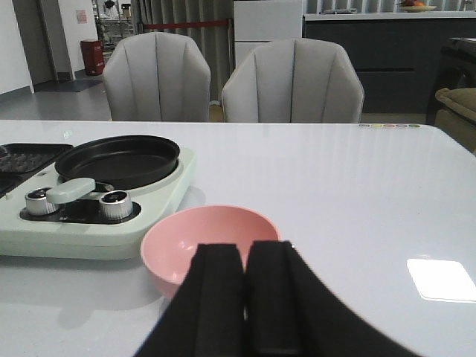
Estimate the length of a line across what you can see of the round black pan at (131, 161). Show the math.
True size ~ 16.3 cm
Edge pixels: (56, 162), (177, 162)
Size in the image = 177 - 56 = 121 px
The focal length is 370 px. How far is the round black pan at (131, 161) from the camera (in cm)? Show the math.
Distance from the camera = focal length * true size / size in the image = 370 * 16.3 / 121 = 49.8 cm
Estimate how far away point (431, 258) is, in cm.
41.0
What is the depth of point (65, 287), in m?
0.382
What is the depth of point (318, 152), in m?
0.717
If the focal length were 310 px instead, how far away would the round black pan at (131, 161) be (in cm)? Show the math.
Distance from the camera = focal length * true size / size in the image = 310 * 16.3 / 121 = 41.8 cm
